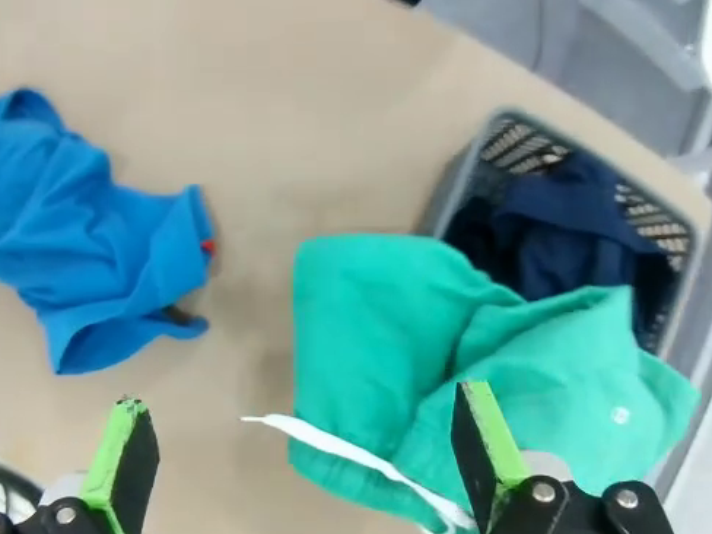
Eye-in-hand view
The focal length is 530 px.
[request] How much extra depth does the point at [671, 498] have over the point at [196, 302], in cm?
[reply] 91.1
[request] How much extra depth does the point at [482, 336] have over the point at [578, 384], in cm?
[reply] 5.7
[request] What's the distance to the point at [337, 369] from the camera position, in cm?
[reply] 33.6
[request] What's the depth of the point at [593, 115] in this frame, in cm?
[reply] 50.9
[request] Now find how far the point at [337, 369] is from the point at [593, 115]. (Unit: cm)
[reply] 38.6
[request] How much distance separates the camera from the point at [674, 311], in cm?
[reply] 39.3
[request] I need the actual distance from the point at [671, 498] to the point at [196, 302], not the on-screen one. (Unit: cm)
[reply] 163.9
